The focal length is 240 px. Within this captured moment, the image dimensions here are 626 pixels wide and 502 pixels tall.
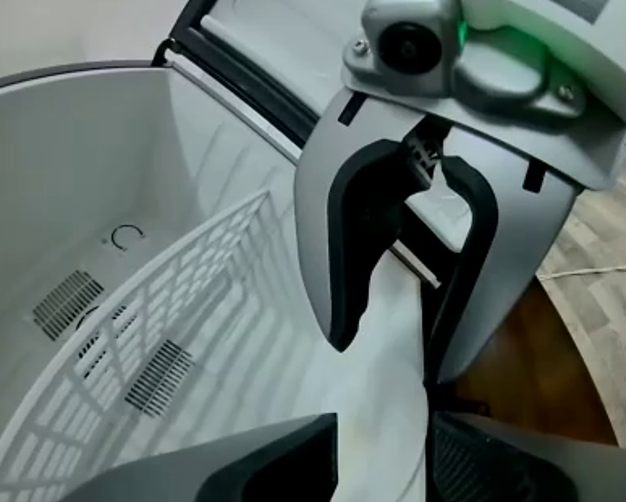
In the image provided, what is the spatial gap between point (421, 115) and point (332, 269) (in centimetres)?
8.1

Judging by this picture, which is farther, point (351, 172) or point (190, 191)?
point (190, 191)

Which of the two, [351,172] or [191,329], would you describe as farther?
[191,329]

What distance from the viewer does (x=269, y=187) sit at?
0.979 feet

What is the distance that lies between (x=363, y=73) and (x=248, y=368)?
33.6cm

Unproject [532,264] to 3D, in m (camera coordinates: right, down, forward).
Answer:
(0.087, 0.002, 0.074)

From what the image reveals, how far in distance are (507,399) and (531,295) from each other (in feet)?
0.379

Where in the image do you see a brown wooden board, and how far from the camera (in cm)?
(544, 386), 11.7 cm

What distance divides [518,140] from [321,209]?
0.300ft

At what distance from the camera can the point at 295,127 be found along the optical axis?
0.845 feet

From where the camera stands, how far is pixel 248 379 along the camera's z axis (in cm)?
30.5

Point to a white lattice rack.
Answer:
[133, 370]

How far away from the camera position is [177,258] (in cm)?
18.9

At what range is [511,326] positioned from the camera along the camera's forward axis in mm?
183

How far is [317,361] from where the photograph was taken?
0.355 metres

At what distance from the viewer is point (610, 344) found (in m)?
0.423

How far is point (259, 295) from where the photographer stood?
387mm

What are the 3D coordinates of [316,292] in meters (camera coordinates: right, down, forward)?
(0.001, 0.020, 0.123)

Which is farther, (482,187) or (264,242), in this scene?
(264,242)
